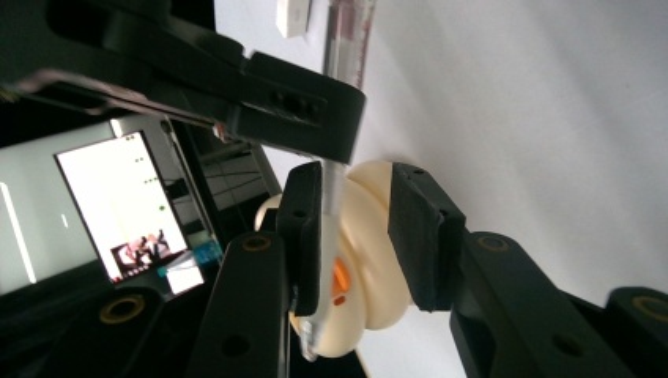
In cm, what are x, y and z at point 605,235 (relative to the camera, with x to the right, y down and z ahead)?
(10.1, 1.7, 12.5)

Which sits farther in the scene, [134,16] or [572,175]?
[572,175]

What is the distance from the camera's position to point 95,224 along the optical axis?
51.45 inches

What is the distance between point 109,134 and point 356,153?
6.118ft

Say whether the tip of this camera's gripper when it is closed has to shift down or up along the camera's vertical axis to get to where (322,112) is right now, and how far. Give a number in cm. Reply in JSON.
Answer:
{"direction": "up", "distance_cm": 2.6}

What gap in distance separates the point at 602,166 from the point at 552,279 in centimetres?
6.0

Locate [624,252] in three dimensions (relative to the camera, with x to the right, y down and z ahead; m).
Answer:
(0.105, 0.023, 0.121)

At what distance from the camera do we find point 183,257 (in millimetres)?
1216

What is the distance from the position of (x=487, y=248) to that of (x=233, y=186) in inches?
70.95

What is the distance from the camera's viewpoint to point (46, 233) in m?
1.642

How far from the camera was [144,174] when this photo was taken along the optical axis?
1.395m

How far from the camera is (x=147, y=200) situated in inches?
55.03

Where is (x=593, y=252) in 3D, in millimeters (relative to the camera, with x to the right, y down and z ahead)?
(102, 25, 132)

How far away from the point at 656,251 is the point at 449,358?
18.5 centimetres

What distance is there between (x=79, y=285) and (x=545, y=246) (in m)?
2.073

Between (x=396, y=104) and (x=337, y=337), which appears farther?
(x=396, y=104)

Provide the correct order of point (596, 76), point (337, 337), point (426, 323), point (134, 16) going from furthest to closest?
point (426, 323) → point (337, 337) → point (596, 76) → point (134, 16)

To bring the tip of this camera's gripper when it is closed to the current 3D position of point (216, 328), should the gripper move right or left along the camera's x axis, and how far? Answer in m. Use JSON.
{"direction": "left", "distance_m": 0.028}

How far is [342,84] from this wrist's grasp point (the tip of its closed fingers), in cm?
4.2

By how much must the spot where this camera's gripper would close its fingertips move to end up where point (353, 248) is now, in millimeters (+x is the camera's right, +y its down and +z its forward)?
(0, 24, 64)

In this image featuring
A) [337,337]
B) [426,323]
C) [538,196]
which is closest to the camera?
[538,196]

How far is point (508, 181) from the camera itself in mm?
155

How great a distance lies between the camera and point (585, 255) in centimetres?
13.5

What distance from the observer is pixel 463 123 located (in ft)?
0.546

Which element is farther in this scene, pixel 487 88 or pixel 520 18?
pixel 487 88

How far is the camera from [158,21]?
0.066 metres

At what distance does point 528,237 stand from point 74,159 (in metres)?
1.559
